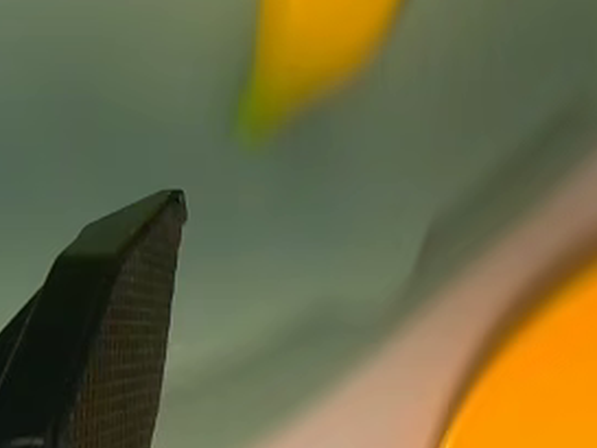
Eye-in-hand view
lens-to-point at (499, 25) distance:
24 centimetres
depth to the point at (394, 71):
23 centimetres
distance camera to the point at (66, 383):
9 centimetres
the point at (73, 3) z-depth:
20 centimetres
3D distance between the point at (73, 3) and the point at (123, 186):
5 centimetres
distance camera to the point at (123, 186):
22 centimetres
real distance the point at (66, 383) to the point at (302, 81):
15 centimetres
